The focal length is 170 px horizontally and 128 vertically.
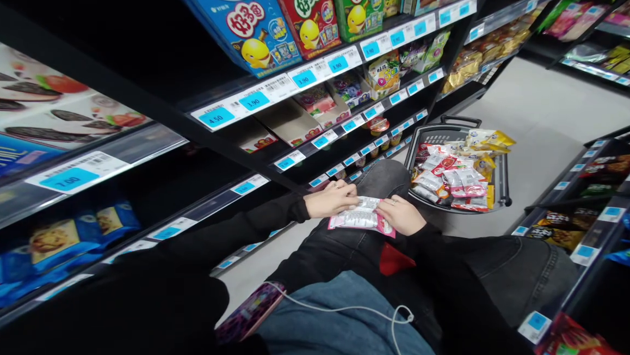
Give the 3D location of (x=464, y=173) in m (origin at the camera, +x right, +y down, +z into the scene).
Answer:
(0.500, -0.019, 0.479)

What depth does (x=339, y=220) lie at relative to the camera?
336 millimetres

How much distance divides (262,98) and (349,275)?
422 mm

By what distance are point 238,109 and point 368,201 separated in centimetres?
31.2

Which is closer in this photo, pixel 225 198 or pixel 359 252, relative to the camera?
pixel 359 252

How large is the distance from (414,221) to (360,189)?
152 mm

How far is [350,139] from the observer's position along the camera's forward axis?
0.78 meters

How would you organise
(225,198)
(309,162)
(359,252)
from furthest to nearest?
(309,162)
(225,198)
(359,252)

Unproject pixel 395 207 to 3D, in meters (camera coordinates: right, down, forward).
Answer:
(0.155, 0.080, 0.314)

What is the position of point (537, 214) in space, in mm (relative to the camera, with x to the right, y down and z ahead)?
(1074, 246, 581)

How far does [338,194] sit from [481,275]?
0.34 metres

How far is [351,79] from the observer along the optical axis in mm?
497

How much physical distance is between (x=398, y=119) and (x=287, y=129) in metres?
0.48

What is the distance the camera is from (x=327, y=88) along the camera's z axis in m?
0.50

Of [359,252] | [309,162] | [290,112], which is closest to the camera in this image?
[359,252]

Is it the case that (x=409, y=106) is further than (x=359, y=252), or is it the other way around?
(x=409, y=106)

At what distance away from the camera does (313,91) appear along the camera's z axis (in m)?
0.50

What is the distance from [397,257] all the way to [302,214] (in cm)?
30.2

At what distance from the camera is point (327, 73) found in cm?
34.0

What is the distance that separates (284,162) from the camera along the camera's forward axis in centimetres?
53.1

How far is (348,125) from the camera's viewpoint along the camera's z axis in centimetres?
52.4

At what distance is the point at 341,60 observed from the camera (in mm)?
334

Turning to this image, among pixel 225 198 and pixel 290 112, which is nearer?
pixel 225 198
